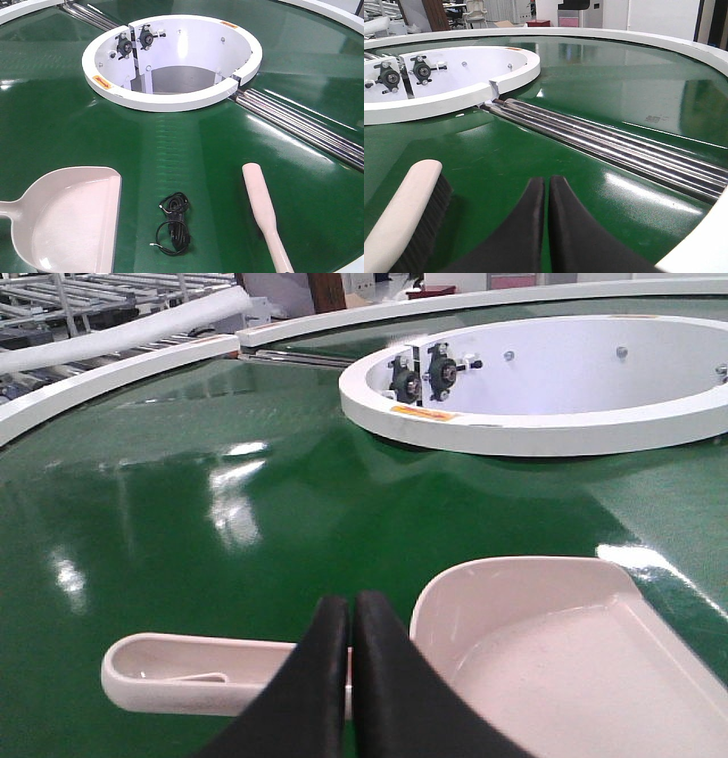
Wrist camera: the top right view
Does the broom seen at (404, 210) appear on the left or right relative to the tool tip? Left, I think.
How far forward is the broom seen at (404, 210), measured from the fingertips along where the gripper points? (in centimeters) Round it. Around 12 centimeters forward.
